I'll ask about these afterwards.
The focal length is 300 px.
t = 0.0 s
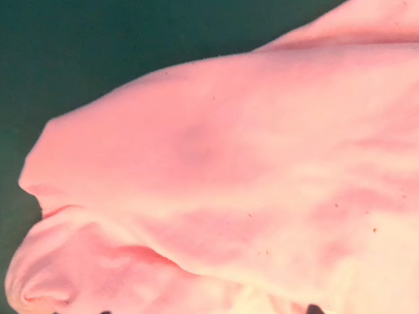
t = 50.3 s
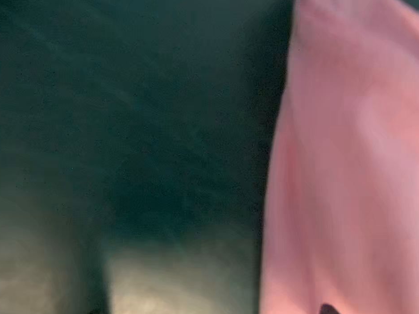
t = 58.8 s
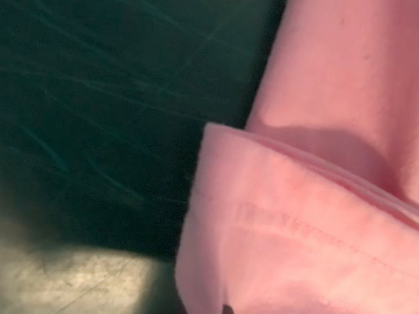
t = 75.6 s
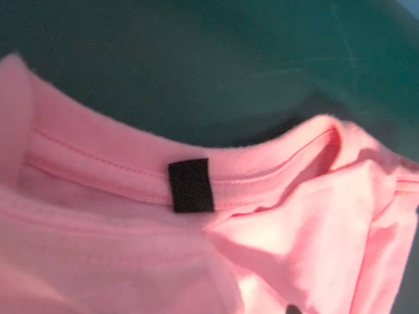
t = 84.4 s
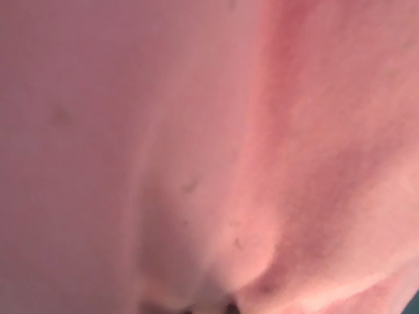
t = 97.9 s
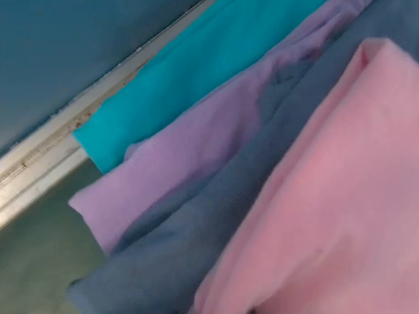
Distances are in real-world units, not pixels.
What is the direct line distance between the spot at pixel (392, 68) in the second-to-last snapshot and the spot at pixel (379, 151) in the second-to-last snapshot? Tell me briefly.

Best guess: 0.6 in.

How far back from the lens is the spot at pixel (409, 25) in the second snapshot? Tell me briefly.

Depth: 3.9 in.

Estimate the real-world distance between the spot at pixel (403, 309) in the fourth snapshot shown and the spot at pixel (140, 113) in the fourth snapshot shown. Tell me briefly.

I get 9.3 in.

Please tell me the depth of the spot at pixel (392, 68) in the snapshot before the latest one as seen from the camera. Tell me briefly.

It's roughly 2.2 in from the lens.

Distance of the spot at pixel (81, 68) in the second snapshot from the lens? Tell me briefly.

3.3 in from the camera.

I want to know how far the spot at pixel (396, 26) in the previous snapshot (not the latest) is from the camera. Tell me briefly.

Maybe 2.1 in.

